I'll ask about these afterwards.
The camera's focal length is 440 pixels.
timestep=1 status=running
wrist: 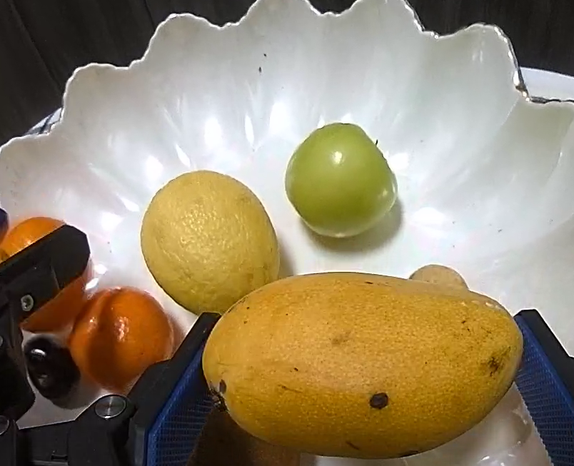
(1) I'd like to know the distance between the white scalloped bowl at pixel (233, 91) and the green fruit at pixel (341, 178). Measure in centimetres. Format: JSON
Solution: {"estimate_cm": 11.5}
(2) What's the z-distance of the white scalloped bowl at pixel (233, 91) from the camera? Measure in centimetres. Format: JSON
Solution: {"estimate_cm": 25.2}
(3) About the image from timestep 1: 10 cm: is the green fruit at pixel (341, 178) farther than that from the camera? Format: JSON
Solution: {"estimate": true}
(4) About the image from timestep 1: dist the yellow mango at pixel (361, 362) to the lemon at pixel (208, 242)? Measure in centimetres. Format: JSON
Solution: {"estimate_cm": 9.2}
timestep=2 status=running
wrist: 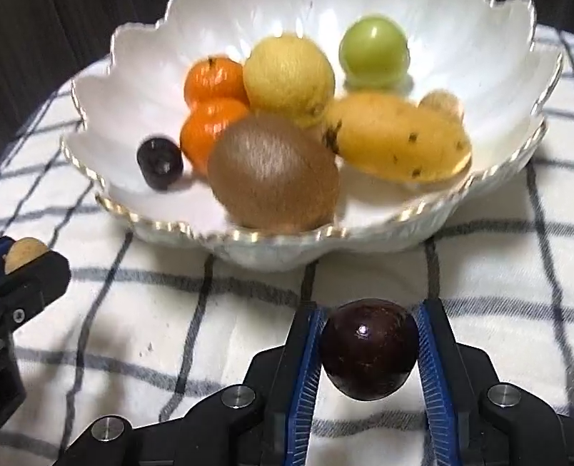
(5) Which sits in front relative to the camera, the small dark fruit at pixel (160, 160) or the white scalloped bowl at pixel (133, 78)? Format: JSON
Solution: {"estimate": "small dark fruit"}
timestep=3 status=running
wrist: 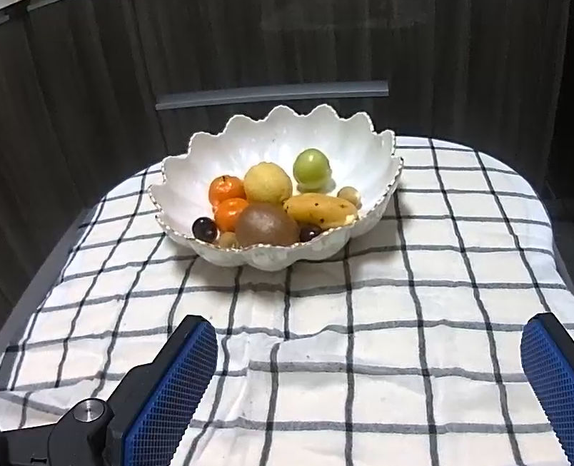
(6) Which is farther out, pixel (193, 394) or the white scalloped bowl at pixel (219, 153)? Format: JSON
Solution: {"estimate": "white scalloped bowl at pixel (219, 153)"}
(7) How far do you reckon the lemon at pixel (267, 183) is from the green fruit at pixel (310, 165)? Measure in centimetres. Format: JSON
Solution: {"estimate_cm": 6.2}
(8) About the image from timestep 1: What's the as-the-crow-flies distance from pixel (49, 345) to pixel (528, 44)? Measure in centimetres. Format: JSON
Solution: {"estimate_cm": 71.7}
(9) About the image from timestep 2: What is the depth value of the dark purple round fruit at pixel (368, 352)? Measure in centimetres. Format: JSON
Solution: {"estimate_cm": 10.6}
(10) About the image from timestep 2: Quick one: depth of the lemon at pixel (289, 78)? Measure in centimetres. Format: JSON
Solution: {"estimate_cm": 23.5}
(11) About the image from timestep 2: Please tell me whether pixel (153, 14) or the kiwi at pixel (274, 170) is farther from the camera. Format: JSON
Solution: {"estimate": "pixel (153, 14)"}
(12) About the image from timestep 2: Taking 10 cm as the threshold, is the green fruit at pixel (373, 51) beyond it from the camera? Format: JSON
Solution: {"estimate": true}
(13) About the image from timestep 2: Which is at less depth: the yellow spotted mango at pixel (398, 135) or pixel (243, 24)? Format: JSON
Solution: {"estimate": "yellow spotted mango at pixel (398, 135)"}
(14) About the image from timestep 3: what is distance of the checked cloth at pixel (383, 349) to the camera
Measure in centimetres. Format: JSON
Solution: {"estimate_cm": 36.1}
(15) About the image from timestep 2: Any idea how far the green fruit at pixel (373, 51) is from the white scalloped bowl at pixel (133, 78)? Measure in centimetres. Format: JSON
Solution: {"estimate_cm": 16.6}
